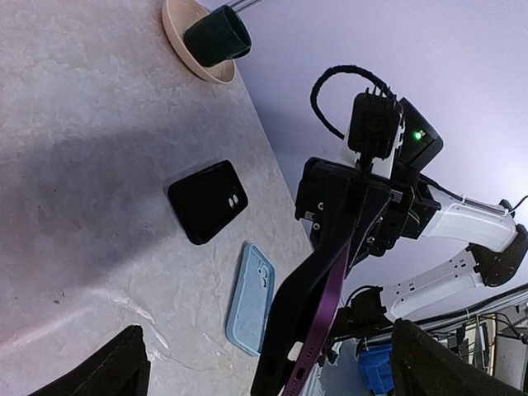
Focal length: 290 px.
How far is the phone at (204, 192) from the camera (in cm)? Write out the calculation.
Real span ~ 7.7 cm
Edge pixels: (196, 173), (221, 228)
Span in pixels = sqrt((221 - 196)**2 + (228 - 173)**2) = 60 px
Depth = focal length * real span / span in pixels = 290 * 7.7 / 60 = 37.2 cm
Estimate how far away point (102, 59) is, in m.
0.26
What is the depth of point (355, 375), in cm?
69.4
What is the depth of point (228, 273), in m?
0.36
